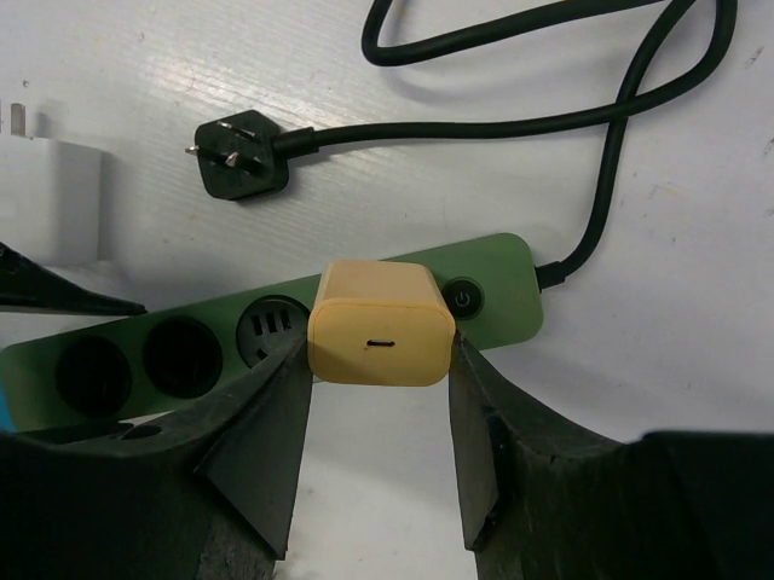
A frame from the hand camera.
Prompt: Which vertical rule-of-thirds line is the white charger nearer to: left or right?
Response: left

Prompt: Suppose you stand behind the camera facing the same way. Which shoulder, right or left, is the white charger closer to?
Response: left

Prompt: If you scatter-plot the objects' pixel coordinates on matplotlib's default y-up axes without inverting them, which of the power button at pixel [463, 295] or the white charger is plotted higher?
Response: the power button

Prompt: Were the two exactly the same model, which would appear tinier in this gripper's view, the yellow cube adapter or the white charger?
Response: the white charger

